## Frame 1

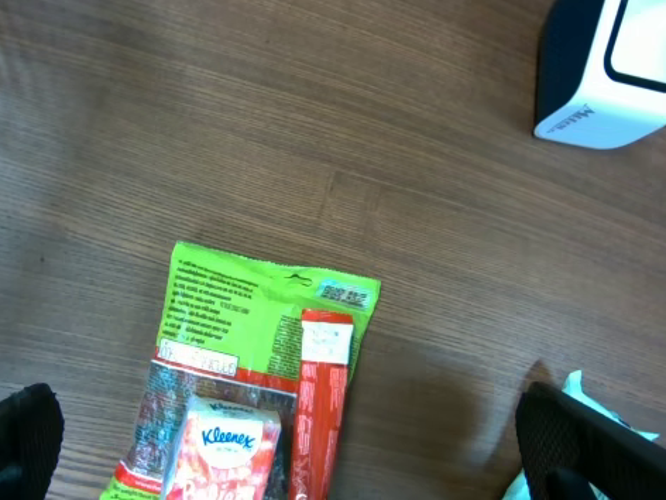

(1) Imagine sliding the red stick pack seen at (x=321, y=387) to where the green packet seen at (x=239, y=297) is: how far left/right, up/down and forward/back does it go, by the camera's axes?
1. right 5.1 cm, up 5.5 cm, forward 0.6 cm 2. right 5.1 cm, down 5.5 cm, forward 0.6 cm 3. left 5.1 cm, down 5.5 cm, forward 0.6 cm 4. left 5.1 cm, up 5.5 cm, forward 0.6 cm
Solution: 4
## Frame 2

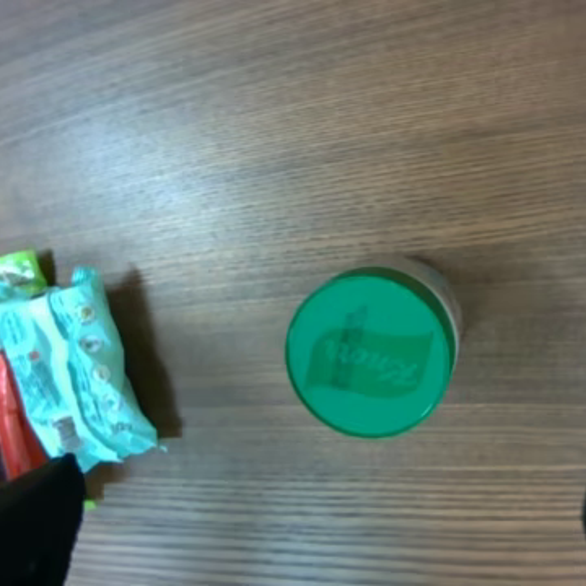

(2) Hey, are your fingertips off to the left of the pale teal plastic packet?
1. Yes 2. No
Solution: 2
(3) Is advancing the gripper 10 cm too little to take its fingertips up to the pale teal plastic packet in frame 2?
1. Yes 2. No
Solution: 1
